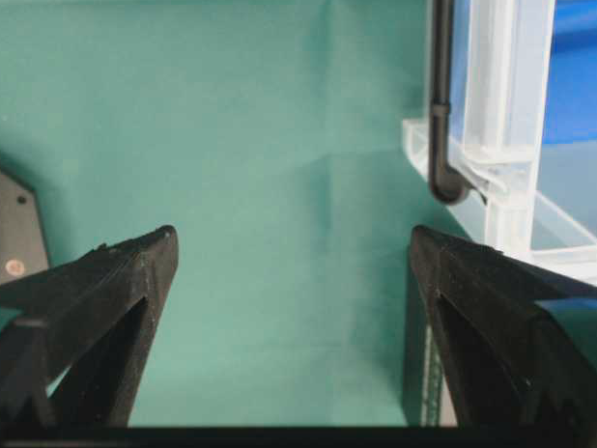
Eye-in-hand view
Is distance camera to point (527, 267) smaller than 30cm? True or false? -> True.
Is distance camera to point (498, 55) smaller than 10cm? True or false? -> False.
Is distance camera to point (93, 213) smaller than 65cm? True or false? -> True.
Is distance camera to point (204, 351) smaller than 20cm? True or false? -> False.
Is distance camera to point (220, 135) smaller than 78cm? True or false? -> True.
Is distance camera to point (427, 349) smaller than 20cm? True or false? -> False.
